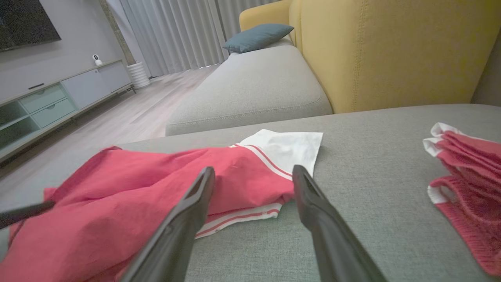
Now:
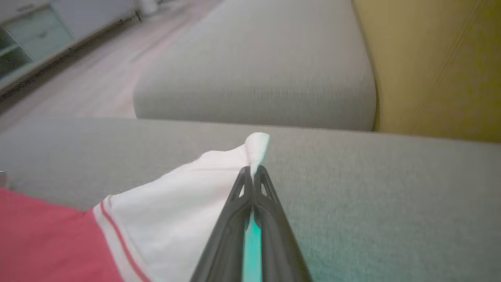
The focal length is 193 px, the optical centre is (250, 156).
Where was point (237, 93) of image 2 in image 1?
[245, 114]
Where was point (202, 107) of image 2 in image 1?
[221, 127]
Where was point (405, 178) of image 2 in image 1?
[342, 119]
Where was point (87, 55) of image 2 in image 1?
[88, 122]
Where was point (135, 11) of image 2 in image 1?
[130, 86]
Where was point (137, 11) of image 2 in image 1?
[132, 85]
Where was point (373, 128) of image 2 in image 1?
hidden
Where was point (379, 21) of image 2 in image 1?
[323, 66]
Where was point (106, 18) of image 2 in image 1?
[106, 91]
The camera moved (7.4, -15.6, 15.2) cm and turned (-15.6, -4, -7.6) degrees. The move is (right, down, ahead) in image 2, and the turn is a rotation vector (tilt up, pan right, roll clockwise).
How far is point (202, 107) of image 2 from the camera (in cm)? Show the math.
Same point in image 1: (221, 127)
Lens distortion: small
With the camera's turn undone = (221, 127) rotated by (15.6, 4, 7.6) degrees = (241, 67)
Parallax in y = 67 - 107 = -40 px
Pixels from centre = 67 - 156 = -89 px
Depth = (focal length × move down - pixels from centre × move ahead) / parallax = (193 × (-15.6) - (-89) × 15.2) / (-40) = (-3010.8 - (-1352.8)) / (-40) = -1658 / (-40) = 41.5 cm
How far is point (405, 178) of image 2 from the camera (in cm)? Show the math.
Same point in image 1: (342, 119)
Lens distortion: small
With the camera's turn undone = (342, 119) rotated by (15.6, 4, 7.6) degrees = (377, 73)
Parallax in y = 73 - 178 = -105 px
Pixels from centre = 73 - 156 = -83 px
Depth = (focal length × move down - pixels from centre × move ahead) / parallax = (193 × (-15.6) - (-83) × 15.2) / (-105) = (-3010.8 - (-1261.6)) / (-105) = -1749.2 / (-105) = 16.7 cm
